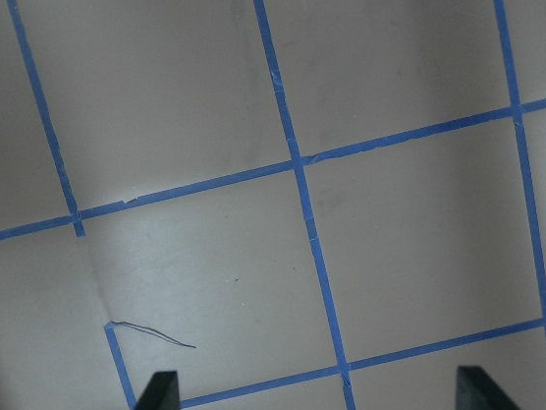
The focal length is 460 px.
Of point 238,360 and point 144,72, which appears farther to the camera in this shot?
point 238,360

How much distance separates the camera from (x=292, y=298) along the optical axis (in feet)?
1.677

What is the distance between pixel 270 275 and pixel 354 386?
0.167 metres

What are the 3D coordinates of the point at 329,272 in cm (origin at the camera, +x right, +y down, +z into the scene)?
(6.3, 7.6, 50.7)

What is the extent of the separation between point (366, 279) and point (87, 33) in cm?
39.1

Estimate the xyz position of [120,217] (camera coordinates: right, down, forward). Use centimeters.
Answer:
(-16.5, 1.4, 49.6)

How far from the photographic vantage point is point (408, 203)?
1.626ft

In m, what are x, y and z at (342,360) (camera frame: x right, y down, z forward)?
(0.080, 0.180, 0.522)

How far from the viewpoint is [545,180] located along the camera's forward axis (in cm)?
49.3

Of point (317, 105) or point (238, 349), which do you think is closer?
point (317, 105)

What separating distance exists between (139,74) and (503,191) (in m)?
0.407

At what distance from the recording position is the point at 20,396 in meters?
0.524

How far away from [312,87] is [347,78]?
3.7 centimetres

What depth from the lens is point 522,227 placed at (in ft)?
1.641

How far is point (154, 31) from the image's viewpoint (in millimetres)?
468

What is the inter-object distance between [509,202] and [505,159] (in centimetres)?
4.7

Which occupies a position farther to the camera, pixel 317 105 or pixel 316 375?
pixel 316 375

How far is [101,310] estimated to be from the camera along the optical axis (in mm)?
511

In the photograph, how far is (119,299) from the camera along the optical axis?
20.04 inches

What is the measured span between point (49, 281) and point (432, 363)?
1.457 ft

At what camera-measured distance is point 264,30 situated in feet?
1.536
